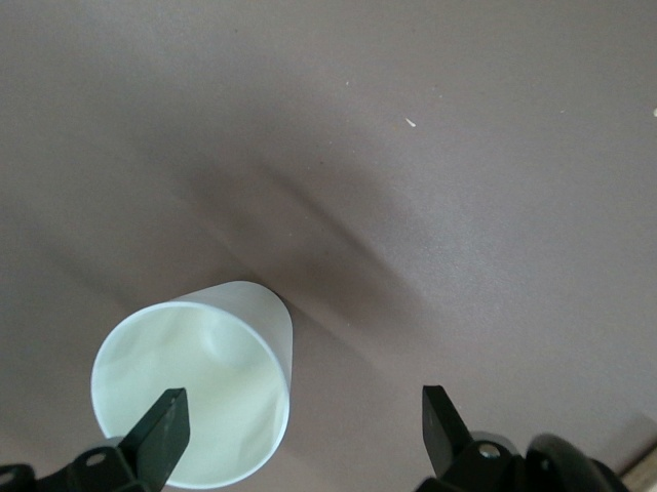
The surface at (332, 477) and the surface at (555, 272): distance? About 17.7 centimetres apart.
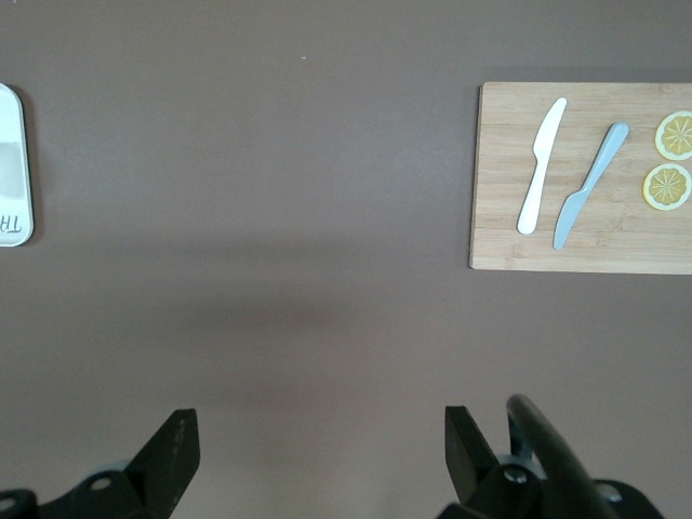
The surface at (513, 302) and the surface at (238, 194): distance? About 40.4 centimetres apart.
